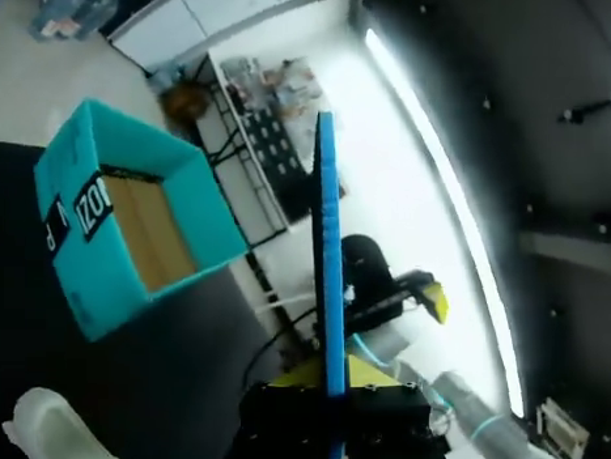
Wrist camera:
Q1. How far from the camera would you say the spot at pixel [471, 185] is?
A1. 2.633m.

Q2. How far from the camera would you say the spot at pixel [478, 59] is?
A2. 2.113m.

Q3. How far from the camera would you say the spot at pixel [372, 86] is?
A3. 3.034m.

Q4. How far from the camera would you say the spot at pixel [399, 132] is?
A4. 3.015m.

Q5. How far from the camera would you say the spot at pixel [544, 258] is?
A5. 2.291m.

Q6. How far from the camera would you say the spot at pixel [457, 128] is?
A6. 2.648m.

